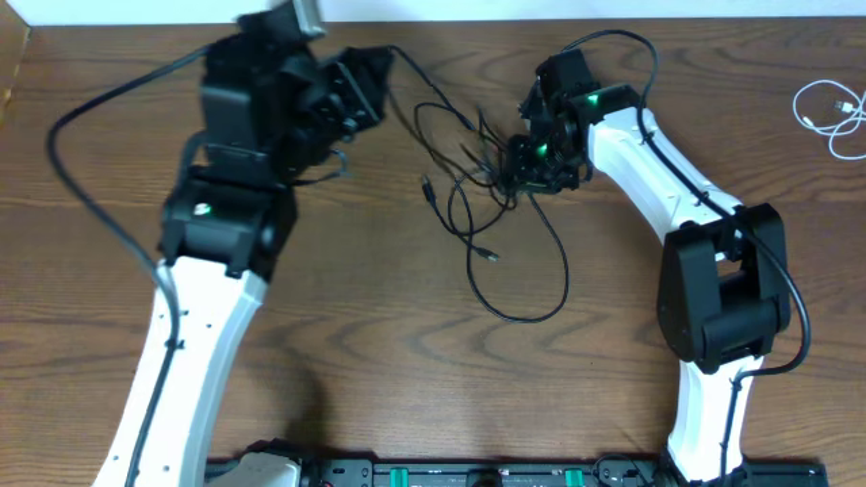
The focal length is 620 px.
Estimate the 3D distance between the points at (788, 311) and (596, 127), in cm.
24.7
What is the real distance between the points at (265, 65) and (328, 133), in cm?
10.3
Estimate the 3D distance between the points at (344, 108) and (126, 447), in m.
0.309
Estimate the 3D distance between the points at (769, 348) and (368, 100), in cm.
40.9
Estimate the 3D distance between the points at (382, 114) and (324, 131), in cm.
5.3
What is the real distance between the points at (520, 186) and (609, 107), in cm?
20.5
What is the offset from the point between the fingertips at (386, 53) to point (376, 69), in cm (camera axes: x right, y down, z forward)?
-0.9, 1.8, -0.7
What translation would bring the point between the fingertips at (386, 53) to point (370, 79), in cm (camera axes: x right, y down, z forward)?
-1.5, 2.8, -0.9
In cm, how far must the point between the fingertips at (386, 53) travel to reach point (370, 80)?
3.5
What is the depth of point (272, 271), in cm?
47.8
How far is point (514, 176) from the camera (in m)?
0.803
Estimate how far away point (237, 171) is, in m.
0.466
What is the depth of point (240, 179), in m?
0.472
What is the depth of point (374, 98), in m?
0.567
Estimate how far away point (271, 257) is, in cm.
46.9
